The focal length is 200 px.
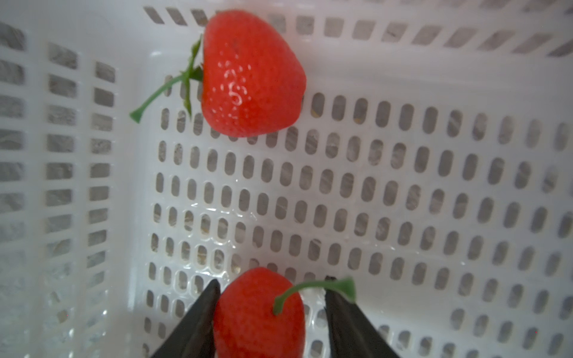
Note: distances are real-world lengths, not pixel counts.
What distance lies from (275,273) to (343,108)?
8.0 centimetres

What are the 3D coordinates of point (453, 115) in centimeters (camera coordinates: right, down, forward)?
(8.0, -2.5, 9.0)

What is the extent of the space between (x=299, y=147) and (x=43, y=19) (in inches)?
4.17

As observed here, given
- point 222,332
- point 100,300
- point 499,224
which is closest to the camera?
point 222,332

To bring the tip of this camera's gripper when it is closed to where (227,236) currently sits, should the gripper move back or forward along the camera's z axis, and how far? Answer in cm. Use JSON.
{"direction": "forward", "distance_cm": 1.9}

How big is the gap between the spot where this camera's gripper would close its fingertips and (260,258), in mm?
19

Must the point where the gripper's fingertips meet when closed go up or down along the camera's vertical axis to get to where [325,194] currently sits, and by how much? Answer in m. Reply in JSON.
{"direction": "up", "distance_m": 0.042}

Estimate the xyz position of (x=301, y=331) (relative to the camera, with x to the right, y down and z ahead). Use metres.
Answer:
(0.010, 0.057, 0.079)

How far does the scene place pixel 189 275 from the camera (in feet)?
0.392

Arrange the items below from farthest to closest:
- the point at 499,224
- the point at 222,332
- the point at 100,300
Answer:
the point at 100,300
the point at 499,224
the point at 222,332

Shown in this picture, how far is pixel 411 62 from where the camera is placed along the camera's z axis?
8.7 centimetres

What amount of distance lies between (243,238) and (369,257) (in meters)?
0.067

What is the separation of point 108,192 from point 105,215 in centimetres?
1.2

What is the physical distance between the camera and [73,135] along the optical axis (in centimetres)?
8.5

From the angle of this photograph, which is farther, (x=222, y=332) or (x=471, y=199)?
(x=471, y=199)

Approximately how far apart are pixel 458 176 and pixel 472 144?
14 mm

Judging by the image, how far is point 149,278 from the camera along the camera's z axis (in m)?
0.124

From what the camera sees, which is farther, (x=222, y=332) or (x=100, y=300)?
(x=100, y=300)

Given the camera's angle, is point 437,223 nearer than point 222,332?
No

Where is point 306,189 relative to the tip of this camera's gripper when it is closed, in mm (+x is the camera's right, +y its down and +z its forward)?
(15, -44, 8)

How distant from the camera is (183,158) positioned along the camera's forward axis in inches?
4.41

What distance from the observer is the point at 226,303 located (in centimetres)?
7.4

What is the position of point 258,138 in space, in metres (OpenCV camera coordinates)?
(-0.009, -0.019, 0.105)

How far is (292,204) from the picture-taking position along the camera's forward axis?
105 millimetres

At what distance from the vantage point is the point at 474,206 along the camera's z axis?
0.091m

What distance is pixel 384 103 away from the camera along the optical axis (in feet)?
0.307
